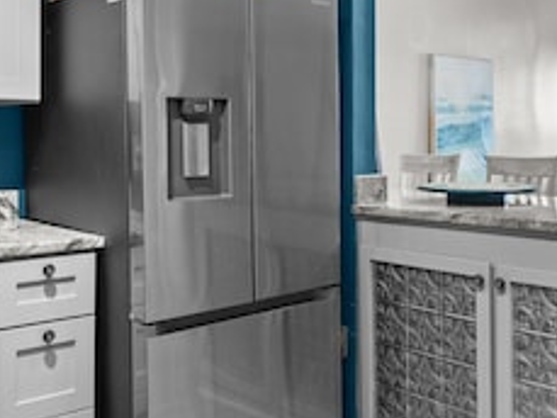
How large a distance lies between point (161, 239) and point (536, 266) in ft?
3.64

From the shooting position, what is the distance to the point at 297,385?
2.74 metres

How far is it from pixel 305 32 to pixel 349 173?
1.83 feet

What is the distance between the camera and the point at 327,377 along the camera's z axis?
2.84 m

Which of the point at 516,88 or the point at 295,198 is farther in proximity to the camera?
the point at 516,88

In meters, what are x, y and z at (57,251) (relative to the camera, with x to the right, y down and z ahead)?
(-0.65, 0.12, 2.41)

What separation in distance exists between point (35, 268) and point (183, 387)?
1.85ft

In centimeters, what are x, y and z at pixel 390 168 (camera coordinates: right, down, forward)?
(63, -23, 441)

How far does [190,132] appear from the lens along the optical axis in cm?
247

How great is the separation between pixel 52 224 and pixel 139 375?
2.31 ft

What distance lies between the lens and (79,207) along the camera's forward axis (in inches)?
104

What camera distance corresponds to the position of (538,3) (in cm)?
541

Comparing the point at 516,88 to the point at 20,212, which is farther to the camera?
the point at 516,88

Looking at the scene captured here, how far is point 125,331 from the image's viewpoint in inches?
96.0

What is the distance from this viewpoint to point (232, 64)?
8.19 ft

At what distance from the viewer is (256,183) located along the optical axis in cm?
258

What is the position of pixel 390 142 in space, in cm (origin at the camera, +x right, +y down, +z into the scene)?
(63, -38, 438)

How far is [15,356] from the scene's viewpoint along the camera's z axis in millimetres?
2369

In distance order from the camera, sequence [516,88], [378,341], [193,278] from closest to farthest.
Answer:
[193,278], [378,341], [516,88]

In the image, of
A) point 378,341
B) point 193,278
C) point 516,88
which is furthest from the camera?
point 516,88

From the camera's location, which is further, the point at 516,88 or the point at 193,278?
the point at 516,88

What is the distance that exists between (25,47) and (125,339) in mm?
1002

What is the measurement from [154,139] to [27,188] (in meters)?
0.83
